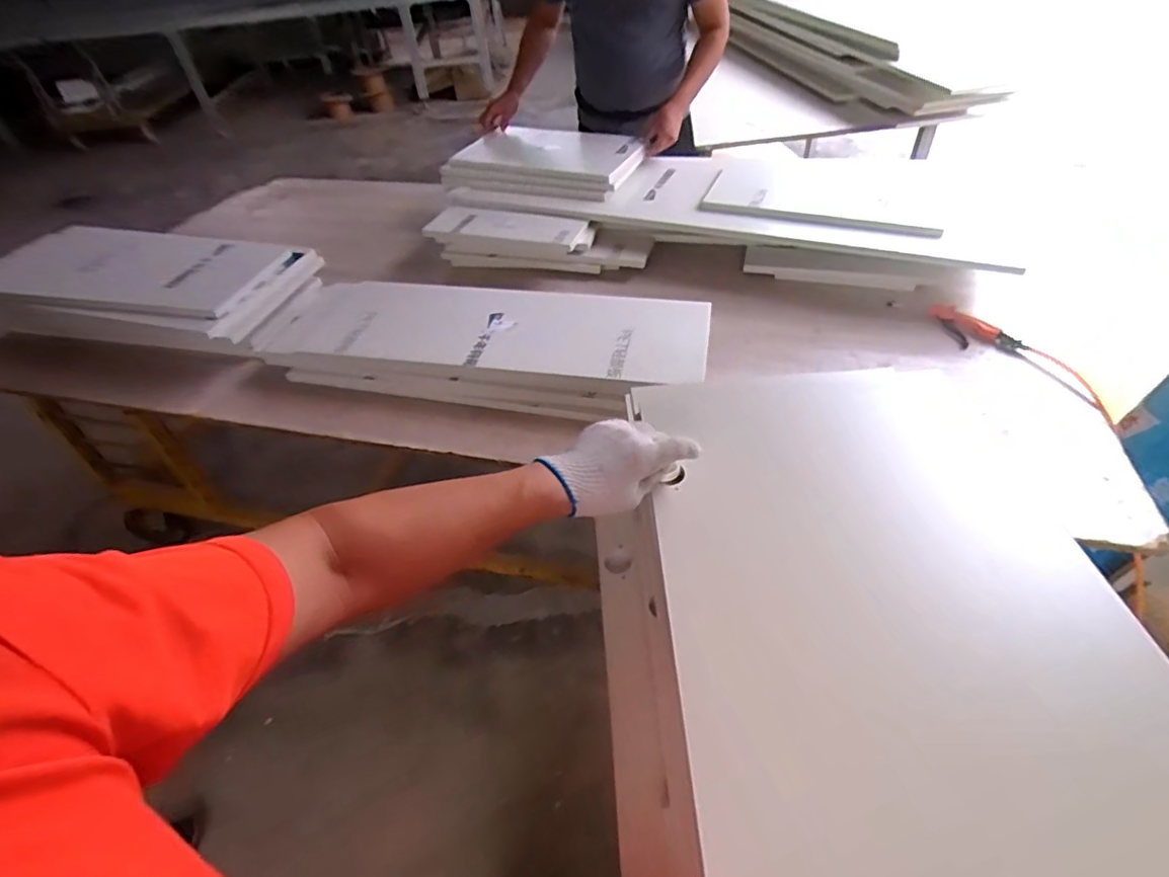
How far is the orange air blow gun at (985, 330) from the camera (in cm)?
119.2
